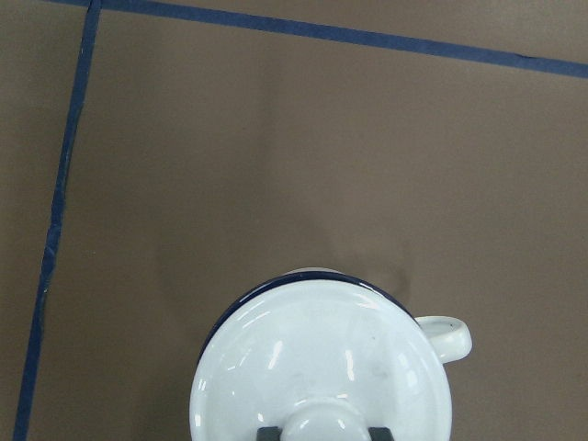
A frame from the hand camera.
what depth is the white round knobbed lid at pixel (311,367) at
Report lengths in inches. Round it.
About 6 in.
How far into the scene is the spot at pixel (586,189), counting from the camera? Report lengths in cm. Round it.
The depth is 28 cm.
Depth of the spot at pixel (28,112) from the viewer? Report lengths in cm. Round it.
The spot at pixel (28,112) sits about 30 cm away.
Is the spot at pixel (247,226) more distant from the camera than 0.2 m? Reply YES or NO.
YES
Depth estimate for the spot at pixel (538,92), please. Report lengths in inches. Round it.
Roughly 11 in from the viewpoint.
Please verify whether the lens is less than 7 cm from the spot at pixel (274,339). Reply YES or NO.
NO
